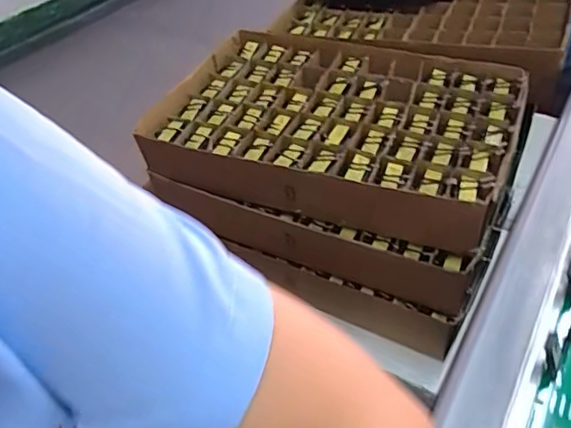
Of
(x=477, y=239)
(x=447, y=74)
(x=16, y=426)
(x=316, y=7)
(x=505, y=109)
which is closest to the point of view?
(x=16, y=426)

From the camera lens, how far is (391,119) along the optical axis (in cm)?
59.1

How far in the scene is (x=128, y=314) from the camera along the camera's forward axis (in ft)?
0.591

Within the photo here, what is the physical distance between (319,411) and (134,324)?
7.7cm

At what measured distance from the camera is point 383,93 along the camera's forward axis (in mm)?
640

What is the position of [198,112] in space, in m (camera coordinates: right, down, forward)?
(-0.104, -0.123, 0.648)

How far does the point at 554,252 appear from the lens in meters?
0.380

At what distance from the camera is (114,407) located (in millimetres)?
180

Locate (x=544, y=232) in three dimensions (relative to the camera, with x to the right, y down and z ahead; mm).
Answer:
(201, 14, 403)

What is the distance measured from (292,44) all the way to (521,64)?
29.9cm

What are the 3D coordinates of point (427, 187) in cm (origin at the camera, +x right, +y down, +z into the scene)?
(13.5, -2.5, 49.7)

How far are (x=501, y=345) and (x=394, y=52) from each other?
1.510 ft

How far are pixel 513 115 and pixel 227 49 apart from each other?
0.399m

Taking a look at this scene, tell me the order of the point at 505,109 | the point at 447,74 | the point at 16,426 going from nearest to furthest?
1. the point at 16,426
2. the point at 505,109
3. the point at 447,74

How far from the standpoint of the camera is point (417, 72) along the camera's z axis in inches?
26.35

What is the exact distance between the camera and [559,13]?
2.308ft

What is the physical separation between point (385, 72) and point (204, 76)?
0.772 feet

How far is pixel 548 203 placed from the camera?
0.431m

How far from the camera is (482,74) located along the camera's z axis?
641 mm

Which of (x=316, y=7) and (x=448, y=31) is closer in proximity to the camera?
(x=448, y=31)

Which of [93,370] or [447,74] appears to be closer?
[93,370]

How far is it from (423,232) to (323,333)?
33.1 cm

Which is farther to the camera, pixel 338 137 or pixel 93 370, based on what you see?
pixel 338 137
